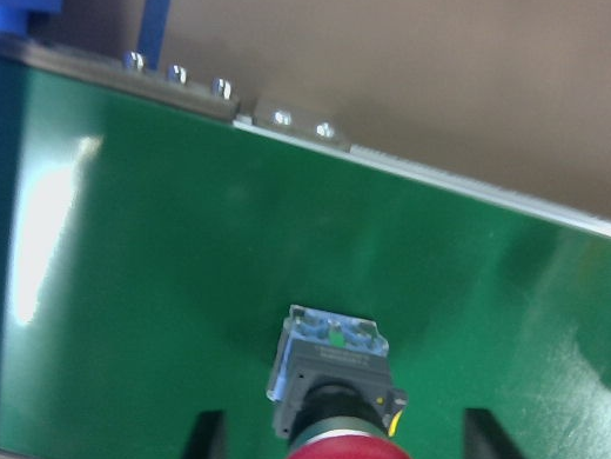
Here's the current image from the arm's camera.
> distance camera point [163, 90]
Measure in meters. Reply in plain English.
I'd estimate 0.17 meters.
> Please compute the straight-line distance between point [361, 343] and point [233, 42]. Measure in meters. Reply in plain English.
I get 0.14 meters.
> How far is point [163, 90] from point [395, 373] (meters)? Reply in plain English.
~0.13 meters
